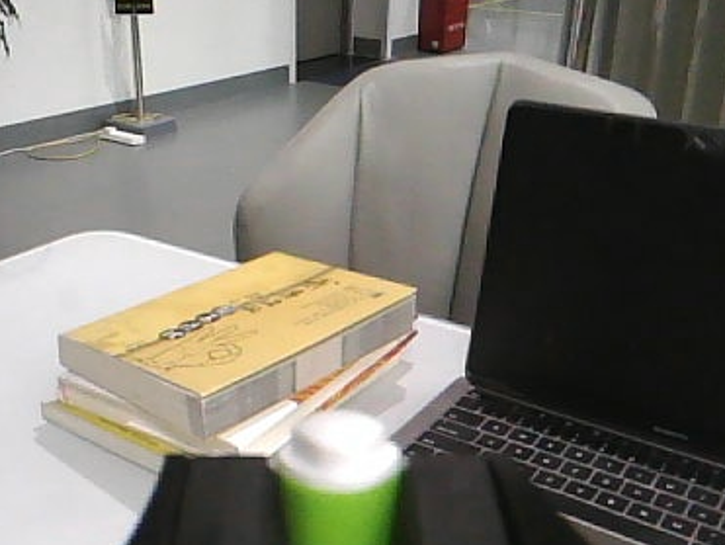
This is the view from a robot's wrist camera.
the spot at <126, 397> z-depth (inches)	24
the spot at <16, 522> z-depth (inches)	22
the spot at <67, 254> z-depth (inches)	38
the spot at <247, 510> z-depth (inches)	4
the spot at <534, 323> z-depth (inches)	27
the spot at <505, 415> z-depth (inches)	27
